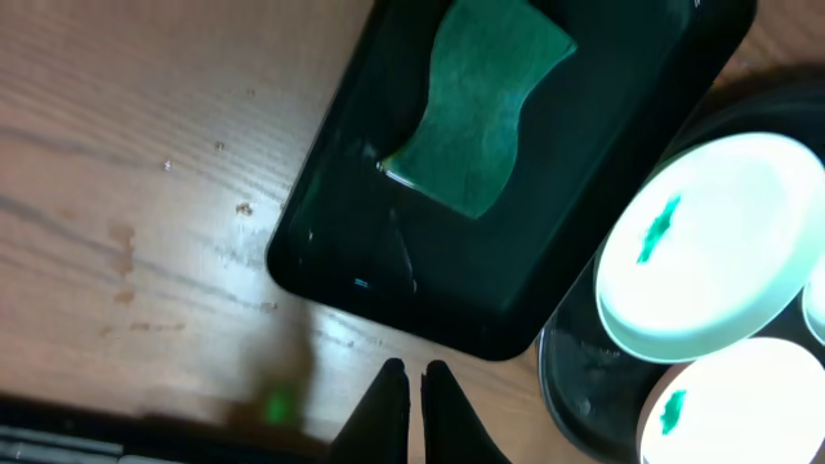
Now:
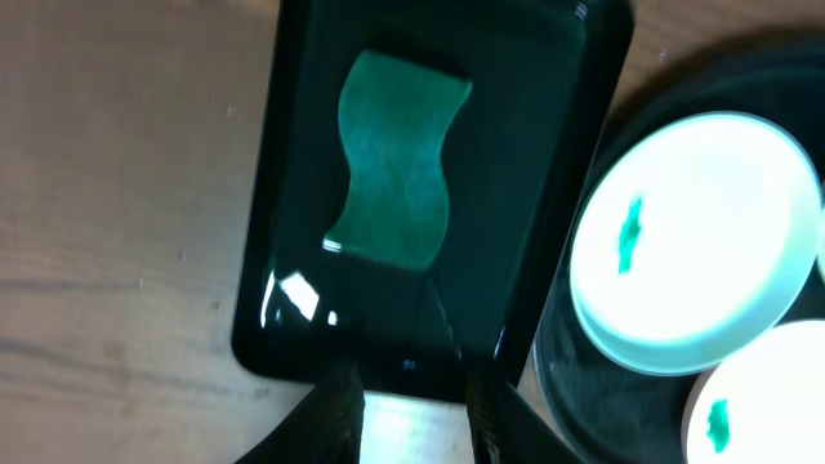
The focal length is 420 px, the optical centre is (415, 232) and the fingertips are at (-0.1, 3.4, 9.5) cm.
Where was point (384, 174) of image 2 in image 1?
[466, 113]
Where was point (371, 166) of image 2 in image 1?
[455, 101]
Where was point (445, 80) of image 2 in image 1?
[556, 31]
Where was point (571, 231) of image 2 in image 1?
[617, 214]
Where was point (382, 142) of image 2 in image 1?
[475, 79]
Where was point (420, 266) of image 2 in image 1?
[473, 214]
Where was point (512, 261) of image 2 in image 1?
[550, 229]
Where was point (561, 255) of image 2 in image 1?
[606, 235]
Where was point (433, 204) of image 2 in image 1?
[502, 155]
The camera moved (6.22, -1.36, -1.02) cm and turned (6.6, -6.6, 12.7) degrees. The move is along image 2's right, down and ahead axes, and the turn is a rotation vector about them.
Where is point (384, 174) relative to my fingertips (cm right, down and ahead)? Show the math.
In image 1: (466, 113)
Lens distortion: small
Corrected for the turn = (466, 113) rotated by (-6.6, 6.6, -12.7) degrees = (491, 149)
Disparity in x = 491 - 384 = 107 px
Pixels from centre = 491 - 415 = 76 px
Depth = (focal length · move right - pixels from centre · move ahead) / disparity = (420 · 6.22 - 76 · (-1.02)) / 107 = (2612.4 - (-77.52)) / 107 = 2689.92 / 107 = 25.1 cm
Right of the camera = (x - centre x) · depth / focal length = (384 - 415) · 25.1 / 420 = -1.9 cm
Down from the camera = (y - centre y) · depth / focal length = (174 - 232) · 25.1 / 420 = -3.5 cm
From the fingertips = (right, down, depth) - fingertips = (-1.9, -3.5, 25.1) - (-0.1, 3.4, 9.5) = (-1.8, -6.9, 15.6) cm
Between the fingers? no
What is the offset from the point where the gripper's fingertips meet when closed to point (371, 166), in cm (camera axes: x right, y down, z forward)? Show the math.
In image 1: (455, 101)
Lens distortion: small
Corrected for the turn = (455, 101) rotated by (-6.6, 6.6, -12.7) degrees = (478, 140)
Disparity in x = 478 - 371 = 107 px
Pixels from centre = 478 - 415 = 63 px
Depth = (focal length · move right - pixels from centre · move ahead) / disparity = (420 · 6.22 - 63 · (-1.02)) / 107 = (2612.4 - (-64.26)) / 107 = 2676.66 / 107 = 25.0 cm
Right of the camera = (x - centre x) · depth / focal length = (371 - 415) · 25.0 / 420 = -2.6 cm
Down from the camera = (y - centre y) · depth / focal length = (166 - 232) · 25.0 / 420 = -3.9 cm
From the fingertips = (right, down, depth) - fingertips = (-2.6, -3.9, 25.0) - (-0.1, 3.4, 9.5) = (-2.5, -7.3, 15.5) cm
Between the fingers? no
